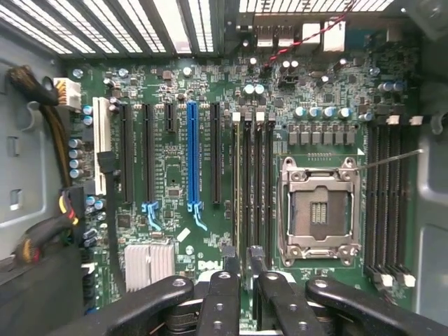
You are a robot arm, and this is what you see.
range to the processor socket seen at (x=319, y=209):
254 millimeters.
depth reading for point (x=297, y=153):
253 millimeters.
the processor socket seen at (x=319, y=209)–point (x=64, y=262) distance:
220 millimeters.
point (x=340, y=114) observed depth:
246 millimeters.
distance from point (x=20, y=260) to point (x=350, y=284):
277 millimeters.
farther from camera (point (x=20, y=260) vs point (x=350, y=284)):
Point (x=350, y=284).
